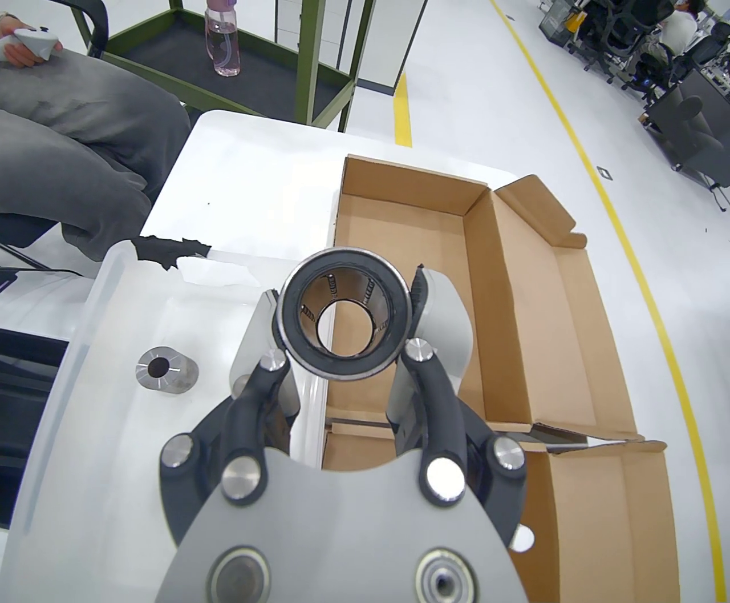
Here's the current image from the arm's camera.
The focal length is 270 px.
Of the point at <161, 75> and the point at <568, 312>, the more remote from the camera is the point at <161, 75>.
Depth comparison of the point at <153, 305> and the point at <588, 141>: the farther is the point at <588, 141>.
The segment joining the point at <511, 487> and the point at <153, 305> has a length of 36.3 centimeters.
Looking through the camera, the point at <621, 87> is about 289.9 centimeters away.
In the depth comparison of the point at <511, 487> and the point at <78, 293>, the closer one is the point at <511, 487>.
Going straight from the point at <161, 75> to the point at <568, 312> covers 102.7 centimeters.
